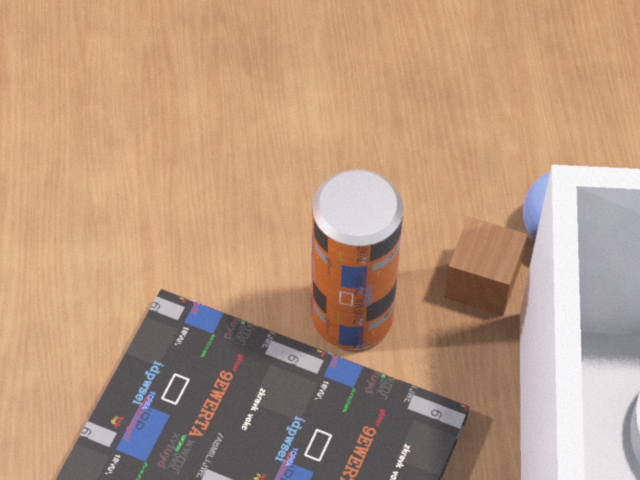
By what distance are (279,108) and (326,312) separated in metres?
0.19

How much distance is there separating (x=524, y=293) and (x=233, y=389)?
0.19 meters

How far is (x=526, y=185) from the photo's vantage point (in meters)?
1.18

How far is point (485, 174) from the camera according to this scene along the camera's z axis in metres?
1.18

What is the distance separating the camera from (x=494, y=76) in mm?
1226

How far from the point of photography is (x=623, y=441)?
107.4 cm

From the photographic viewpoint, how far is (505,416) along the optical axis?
1.08m

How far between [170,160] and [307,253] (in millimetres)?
119

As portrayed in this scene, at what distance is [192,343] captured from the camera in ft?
3.58

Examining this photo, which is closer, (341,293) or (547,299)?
(547,299)

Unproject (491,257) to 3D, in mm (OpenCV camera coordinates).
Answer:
(108, 11, 1100)

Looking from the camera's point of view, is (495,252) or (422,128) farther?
(422,128)

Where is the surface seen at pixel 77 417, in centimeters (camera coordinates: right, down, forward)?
(-15.1, 11.0, 108.2)

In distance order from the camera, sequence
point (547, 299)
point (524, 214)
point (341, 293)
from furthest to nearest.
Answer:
point (524, 214)
point (341, 293)
point (547, 299)

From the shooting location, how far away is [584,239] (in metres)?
1.02

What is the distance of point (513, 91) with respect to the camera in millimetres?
1219

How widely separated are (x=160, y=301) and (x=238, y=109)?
0.17 m

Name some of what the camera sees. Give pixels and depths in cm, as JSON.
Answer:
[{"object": "book", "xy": [255, 409], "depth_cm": 106.8}, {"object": "can", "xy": [355, 258], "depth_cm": 101.0}]
